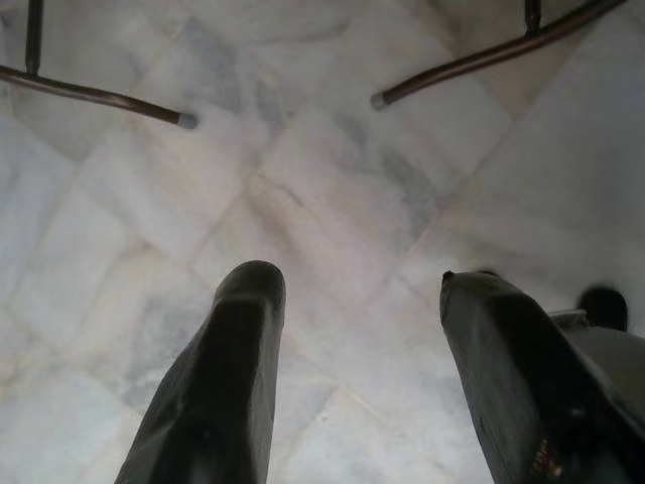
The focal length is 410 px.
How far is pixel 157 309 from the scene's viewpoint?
0.711 meters

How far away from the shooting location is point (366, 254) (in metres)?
0.666

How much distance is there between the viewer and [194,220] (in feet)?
2.326

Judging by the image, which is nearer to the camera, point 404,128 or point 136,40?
point 404,128

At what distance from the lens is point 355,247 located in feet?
2.195

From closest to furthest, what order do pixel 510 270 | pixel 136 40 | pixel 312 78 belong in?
pixel 510 270, pixel 312 78, pixel 136 40

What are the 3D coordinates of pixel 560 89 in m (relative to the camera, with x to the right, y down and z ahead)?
(0.369, -0.239, 0.639)

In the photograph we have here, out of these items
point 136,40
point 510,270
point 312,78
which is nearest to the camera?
point 510,270

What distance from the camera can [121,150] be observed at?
0.749 metres

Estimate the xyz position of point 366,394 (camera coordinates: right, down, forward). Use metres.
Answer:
(0.065, 0.246, 0.654)

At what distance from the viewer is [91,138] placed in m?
0.771

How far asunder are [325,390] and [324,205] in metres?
0.303

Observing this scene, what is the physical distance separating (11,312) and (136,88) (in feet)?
1.580

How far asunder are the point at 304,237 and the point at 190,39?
42.1 centimetres

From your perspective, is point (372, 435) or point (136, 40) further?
point (136, 40)

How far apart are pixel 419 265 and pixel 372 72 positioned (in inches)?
12.96

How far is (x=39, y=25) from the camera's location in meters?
0.670

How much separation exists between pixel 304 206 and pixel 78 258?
1.426 ft

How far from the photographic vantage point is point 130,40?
776 millimetres

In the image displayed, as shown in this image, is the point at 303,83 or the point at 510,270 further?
the point at 303,83

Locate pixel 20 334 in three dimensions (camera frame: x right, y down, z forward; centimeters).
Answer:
(-56.9, 17.4, 75.8)

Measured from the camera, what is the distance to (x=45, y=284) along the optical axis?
758 millimetres
